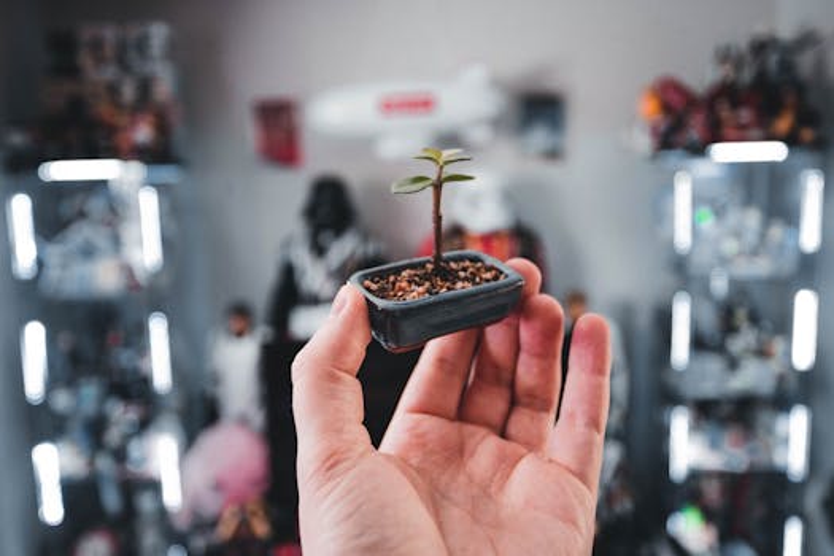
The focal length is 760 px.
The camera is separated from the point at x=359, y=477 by 27.1cm.
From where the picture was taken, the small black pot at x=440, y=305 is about 27.1cm away.
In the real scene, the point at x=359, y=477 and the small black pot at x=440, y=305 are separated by 6.8cm, point to point.
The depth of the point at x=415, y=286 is 28.0cm.
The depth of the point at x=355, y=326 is 27.0cm.
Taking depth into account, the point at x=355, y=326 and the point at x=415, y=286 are 2.7cm apart.
